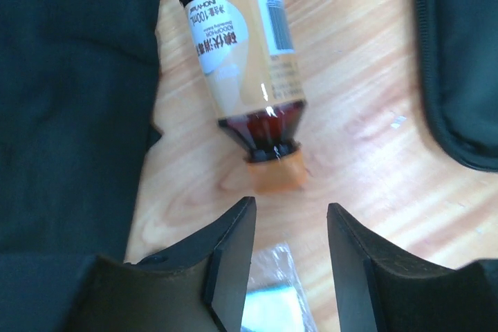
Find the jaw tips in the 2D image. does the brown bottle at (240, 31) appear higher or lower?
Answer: higher
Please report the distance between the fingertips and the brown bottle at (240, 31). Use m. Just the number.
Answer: 0.082
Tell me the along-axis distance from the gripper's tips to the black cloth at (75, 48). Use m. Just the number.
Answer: 0.041
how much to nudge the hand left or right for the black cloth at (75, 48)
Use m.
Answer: left by 0.096
